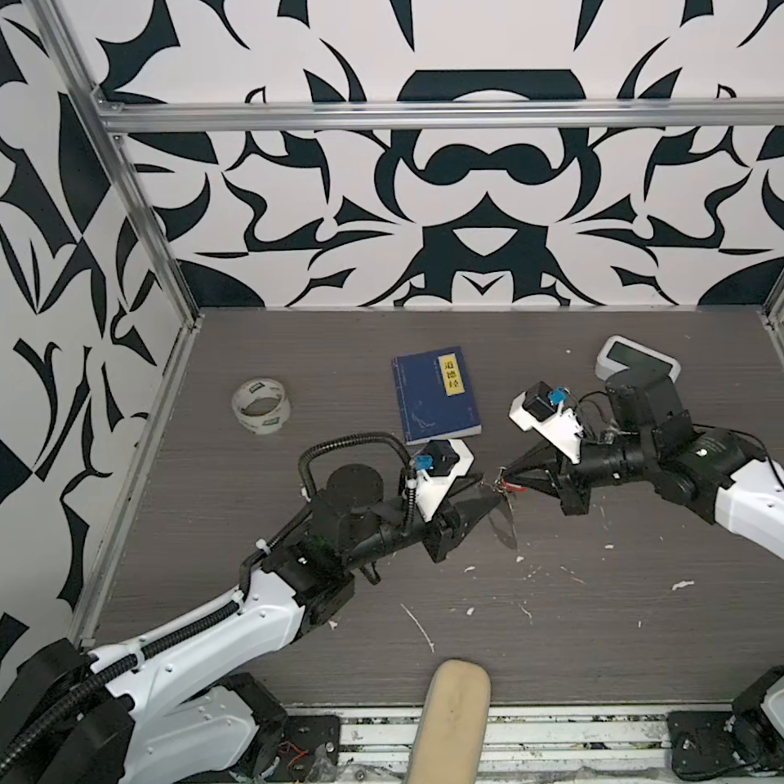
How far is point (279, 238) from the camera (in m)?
1.142
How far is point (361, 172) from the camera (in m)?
1.041
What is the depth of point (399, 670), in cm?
81.2
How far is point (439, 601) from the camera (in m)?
0.880
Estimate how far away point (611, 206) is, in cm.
110.1
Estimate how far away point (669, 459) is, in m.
0.597
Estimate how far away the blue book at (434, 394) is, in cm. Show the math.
Real size ≈ 12.6 cm
Opposite edges: (399, 400), (470, 388)
Size in the image = √((470 - 399)² + (400 - 388)²) = 72 px
Focal length ≈ 620 px
Depth = focal length · real size / size in the image = 620 · 12.6 / 72 = 108.5 cm
